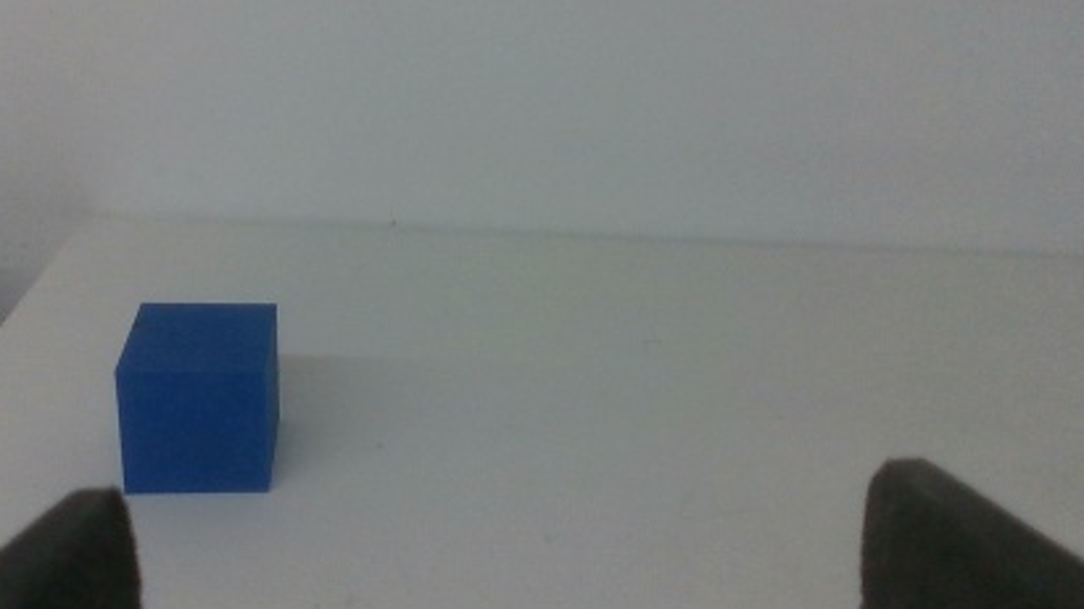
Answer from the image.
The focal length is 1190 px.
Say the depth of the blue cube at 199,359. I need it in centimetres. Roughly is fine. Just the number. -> 42
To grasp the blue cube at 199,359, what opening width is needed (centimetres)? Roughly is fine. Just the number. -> 5
